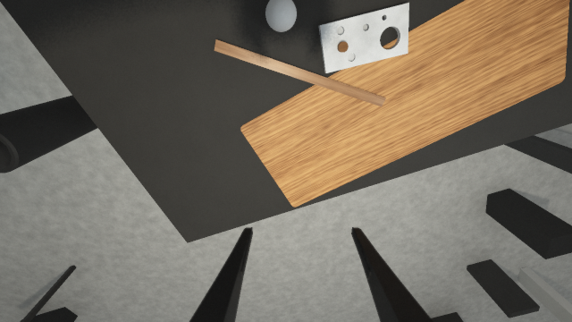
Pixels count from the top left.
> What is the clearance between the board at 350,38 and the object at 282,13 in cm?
4
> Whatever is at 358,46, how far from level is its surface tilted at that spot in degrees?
0
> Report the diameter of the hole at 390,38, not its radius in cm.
3
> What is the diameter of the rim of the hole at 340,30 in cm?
1
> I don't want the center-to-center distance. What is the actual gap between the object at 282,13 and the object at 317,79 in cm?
4
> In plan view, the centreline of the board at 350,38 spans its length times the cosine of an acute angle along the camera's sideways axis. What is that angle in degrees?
13
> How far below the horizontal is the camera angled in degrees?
62
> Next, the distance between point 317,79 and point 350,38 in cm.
7
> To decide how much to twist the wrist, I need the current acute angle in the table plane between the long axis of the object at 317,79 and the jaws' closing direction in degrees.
18
